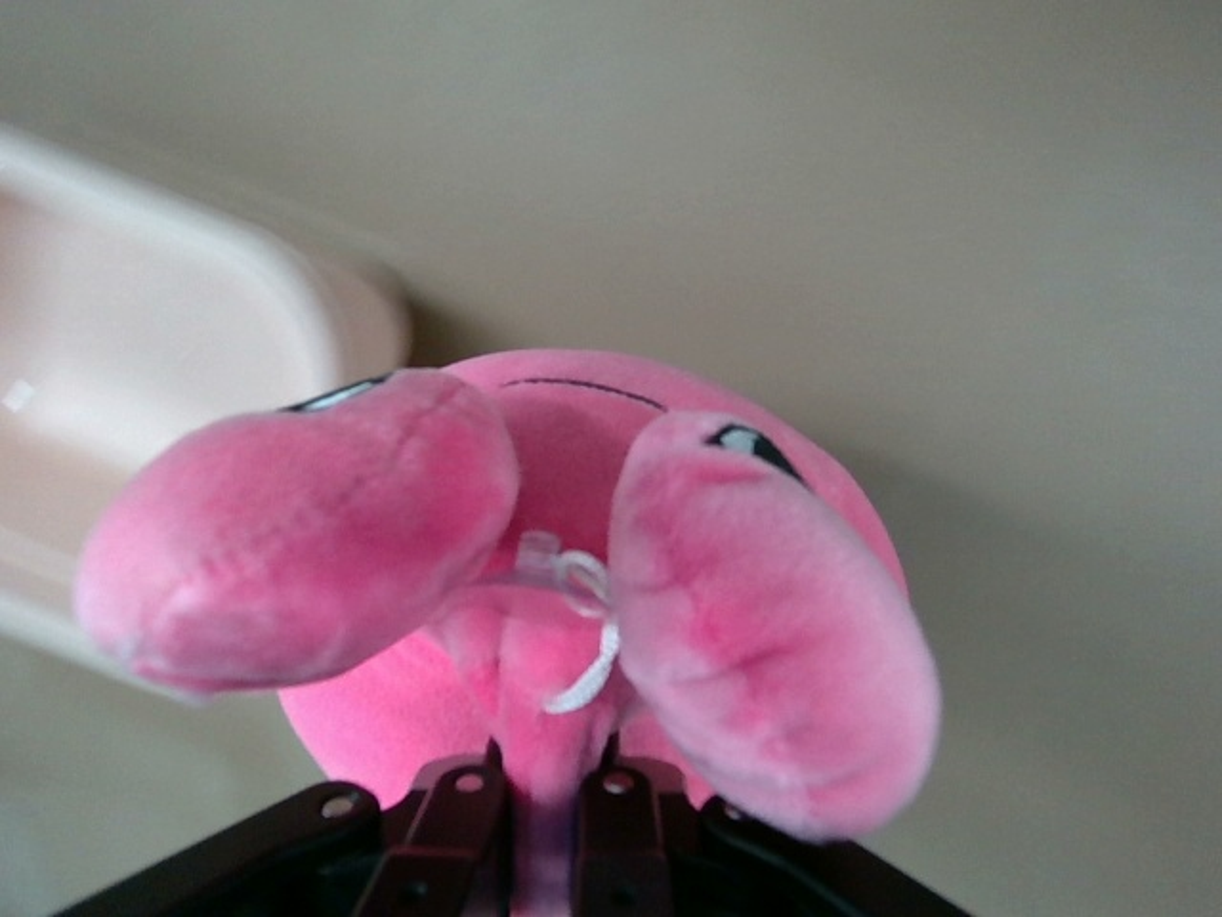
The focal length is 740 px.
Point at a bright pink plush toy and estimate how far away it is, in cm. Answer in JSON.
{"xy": [545, 553], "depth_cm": 12.1}
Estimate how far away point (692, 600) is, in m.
0.085
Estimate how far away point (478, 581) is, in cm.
12.0
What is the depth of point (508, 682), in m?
0.119
